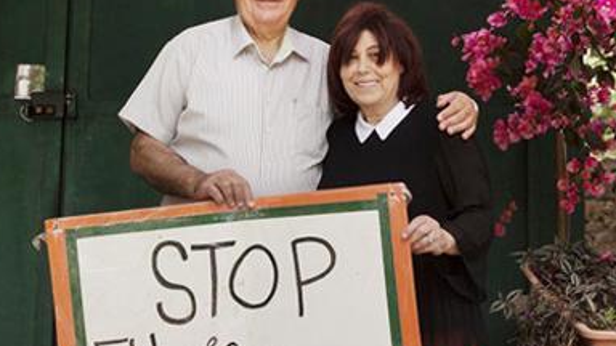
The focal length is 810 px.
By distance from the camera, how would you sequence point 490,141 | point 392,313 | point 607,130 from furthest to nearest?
point 490,141 > point 607,130 > point 392,313

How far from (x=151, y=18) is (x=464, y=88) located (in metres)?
1.40

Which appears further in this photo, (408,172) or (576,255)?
(576,255)

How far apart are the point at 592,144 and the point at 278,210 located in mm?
1283

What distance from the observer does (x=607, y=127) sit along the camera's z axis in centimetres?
270

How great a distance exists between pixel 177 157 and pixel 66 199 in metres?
1.62

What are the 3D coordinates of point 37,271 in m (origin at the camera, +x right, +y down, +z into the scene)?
(-1.18, 0.43, 3.50)

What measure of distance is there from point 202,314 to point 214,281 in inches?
3.3

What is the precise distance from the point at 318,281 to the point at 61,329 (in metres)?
0.61

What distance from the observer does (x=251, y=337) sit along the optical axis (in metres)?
1.92

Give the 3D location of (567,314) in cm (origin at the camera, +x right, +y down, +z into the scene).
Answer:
(76, 41, 245)

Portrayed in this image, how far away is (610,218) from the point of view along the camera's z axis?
11.7ft

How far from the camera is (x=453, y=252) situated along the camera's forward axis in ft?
6.15

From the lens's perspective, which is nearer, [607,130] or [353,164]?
[353,164]

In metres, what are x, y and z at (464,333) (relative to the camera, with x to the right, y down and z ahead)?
(0.36, 0.37, 1.94)

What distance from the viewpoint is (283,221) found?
1885 millimetres

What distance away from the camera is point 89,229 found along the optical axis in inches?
74.2

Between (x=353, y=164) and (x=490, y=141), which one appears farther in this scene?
(x=490, y=141)

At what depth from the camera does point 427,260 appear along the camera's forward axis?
1996 mm

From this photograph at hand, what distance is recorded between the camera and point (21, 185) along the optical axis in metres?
3.50

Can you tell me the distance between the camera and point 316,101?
2137mm

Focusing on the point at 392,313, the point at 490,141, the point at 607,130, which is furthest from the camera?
the point at 490,141

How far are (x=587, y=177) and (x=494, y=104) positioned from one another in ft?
2.61
